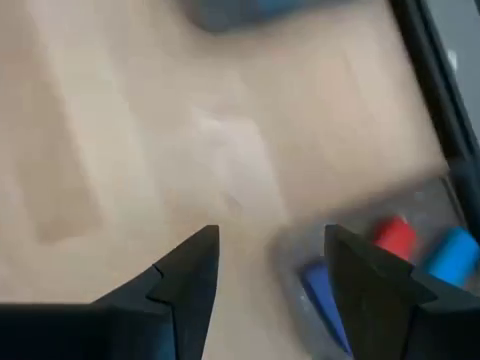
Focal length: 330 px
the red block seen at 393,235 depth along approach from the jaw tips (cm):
13.3
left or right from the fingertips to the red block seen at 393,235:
right
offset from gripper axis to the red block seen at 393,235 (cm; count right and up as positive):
(11.2, -7.6)
